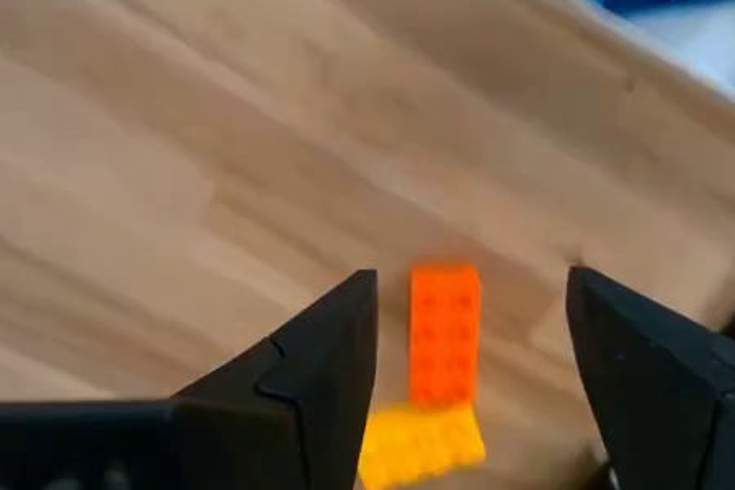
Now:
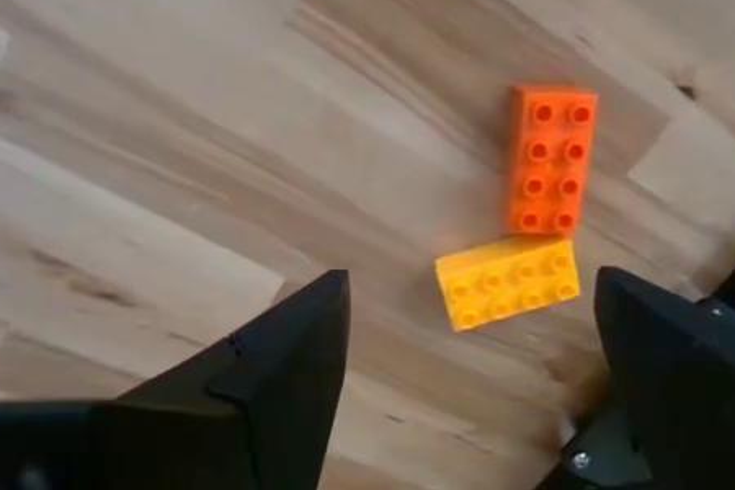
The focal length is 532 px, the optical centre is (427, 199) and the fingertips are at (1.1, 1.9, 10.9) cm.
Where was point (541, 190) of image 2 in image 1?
[436, 366]
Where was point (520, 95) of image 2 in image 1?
[412, 282]
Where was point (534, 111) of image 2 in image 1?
[423, 300]
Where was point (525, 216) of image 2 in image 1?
[423, 390]
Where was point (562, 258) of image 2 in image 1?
[463, 426]
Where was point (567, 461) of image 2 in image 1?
out of view
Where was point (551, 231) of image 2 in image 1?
[449, 403]
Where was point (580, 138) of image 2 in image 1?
[466, 320]
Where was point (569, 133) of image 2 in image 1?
[455, 317]
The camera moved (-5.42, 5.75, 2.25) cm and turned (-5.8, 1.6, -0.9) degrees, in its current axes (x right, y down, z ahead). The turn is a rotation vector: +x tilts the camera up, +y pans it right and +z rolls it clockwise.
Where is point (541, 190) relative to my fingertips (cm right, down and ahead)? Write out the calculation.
Same point in image 1: (436, 366)
Lens distortion: small
With the camera's turn undone = (436, 366) rotated by (5.8, -1.6, 0.9) degrees = (419, 308)
Parallax in x = 419 - 541 = -122 px
Pixels from centre = 419 - 427 = -8 px
Depth = (focal length · move right - pixels from centre · move ahead) / parallax = (532 · (-5.42) - (-8) · 2.25) / (-122) = (-2883.44 - (-18)) / (-122) = -2865.44 / (-122) = 23.5 cm
Right of the camera = (x - centre x) · depth / focal length = (541 - 427) · 23.5 / 532 = 5.0 cm
Down from the camera = (y - centre y) · depth / focal length = (190 - 199) · 23.5 / 532 = -0.4 cm
Offset = (right, down, depth) - fingertips = (5.0, -0.4, 23.5) - (1.1, 1.9, 10.9) = (3.9, -2.3, 12.6) cm
Between the fingers? no
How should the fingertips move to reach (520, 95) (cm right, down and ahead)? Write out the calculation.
Same point in image 1: (412, 282)
Lens distortion: small
With the camera's turn undone = (412, 282) rotated by (5.8, -1.6, 0.9) degrees = (396, 227)
Parallax in y = 227 - 95 = 132 px
Pixels from centre = 227 - 199 = 28 px
Depth = (focal length · move down - pixels from centre · move ahead) / parallax = (532 · 5.75 - 28 · 2.25) / 132 = (3059 - 63) / 132 = 2996 / 132 = 22.7 cm
Right of the camera = (x - centre x) · depth / focal length = (520 - 427) · 22.7 / 532 = 4.0 cm
Down from the camera = (y - centre y) · depth / focal length = (95 - 199) · 22.7 / 532 = -4.4 cm
Offset = (right, down, depth) - fingertips = (4.0, -4.4, 22.7) - (1.1, 1.9, 10.9) = (2.9, -6.3, 11.8) cm
Between the fingers? no
